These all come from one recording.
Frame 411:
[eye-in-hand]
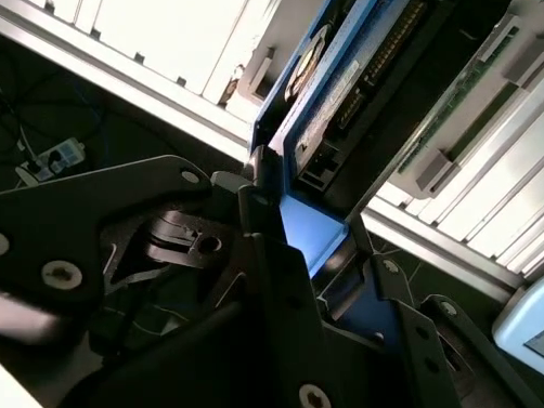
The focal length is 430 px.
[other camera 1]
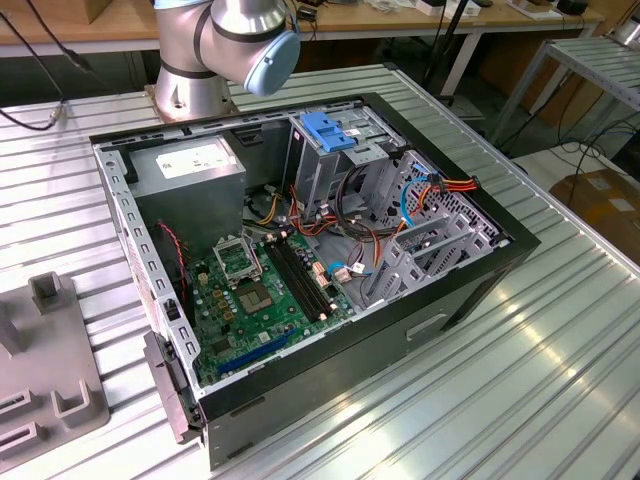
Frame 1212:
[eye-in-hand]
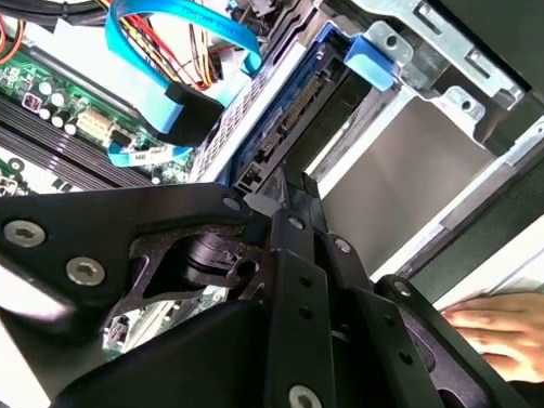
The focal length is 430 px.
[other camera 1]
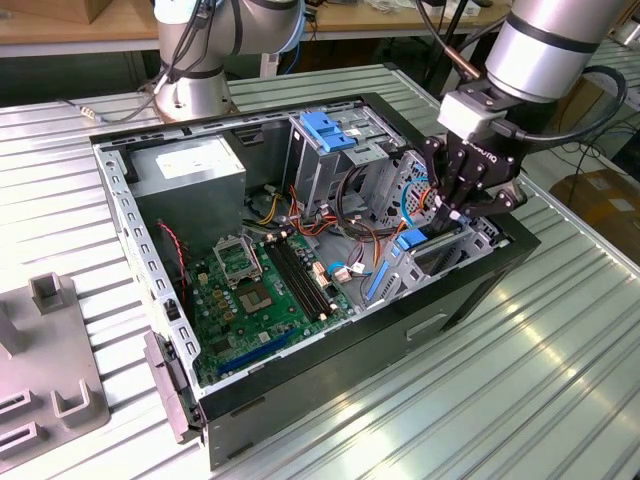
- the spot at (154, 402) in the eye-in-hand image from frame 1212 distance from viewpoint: 60 mm
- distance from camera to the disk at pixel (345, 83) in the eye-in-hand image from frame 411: 133 mm
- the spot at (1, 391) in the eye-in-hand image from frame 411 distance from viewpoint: 62 mm
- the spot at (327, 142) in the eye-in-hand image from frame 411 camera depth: 132 mm
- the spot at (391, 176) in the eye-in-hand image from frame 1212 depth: 251 mm
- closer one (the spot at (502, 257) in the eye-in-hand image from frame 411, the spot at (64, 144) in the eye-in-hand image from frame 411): The spot at (502, 257) in the eye-in-hand image from frame 411
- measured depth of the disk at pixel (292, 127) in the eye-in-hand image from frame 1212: 159 mm
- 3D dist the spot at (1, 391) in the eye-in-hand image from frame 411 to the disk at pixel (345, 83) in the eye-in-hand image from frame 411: 115 mm
